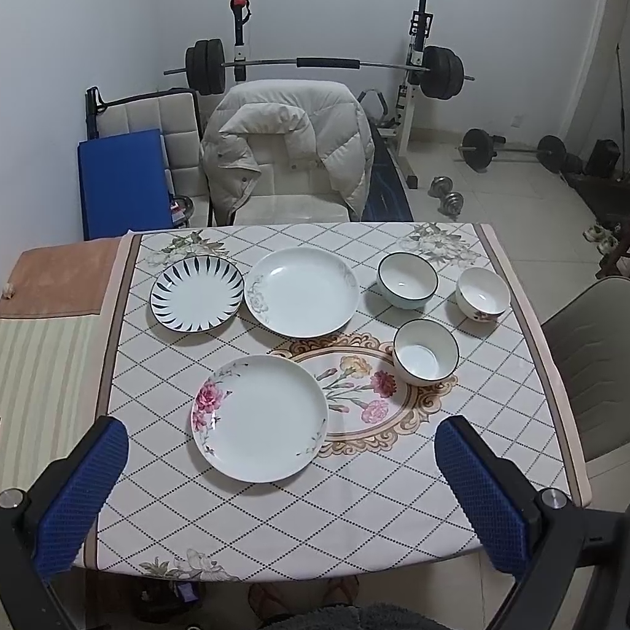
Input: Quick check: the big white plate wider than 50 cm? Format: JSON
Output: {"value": false}
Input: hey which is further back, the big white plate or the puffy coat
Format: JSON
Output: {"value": "puffy coat"}
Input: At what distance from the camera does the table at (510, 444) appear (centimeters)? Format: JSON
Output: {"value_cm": 48.5}
